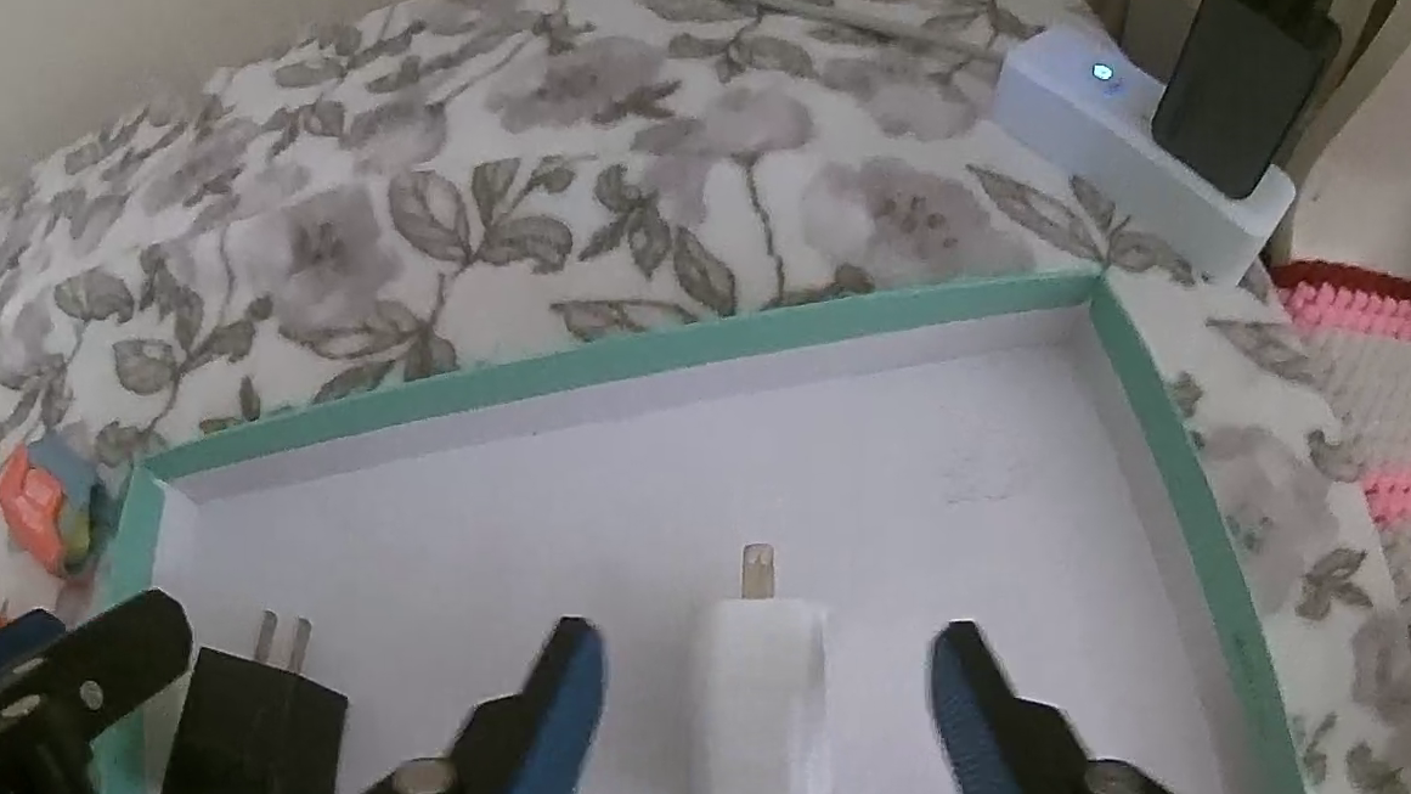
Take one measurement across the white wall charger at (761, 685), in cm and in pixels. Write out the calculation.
Actual span ~ 2.4 cm
Opposite edges: (692, 685), (827, 685)
Span in the image = 827 - 692 = 135 px
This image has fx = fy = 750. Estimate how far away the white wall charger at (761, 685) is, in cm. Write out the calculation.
Distance = focal length * actual span / span in the image = 750 * 2.4 / 135 = 13.3 cm
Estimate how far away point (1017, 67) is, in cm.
23.5
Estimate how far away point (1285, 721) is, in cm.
12.7
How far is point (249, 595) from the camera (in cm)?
17.9
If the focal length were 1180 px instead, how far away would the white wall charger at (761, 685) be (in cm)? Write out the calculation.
Distance = focal length * actual span / span in the image = 1180 * 2.4 / 135 = 21.0 cm
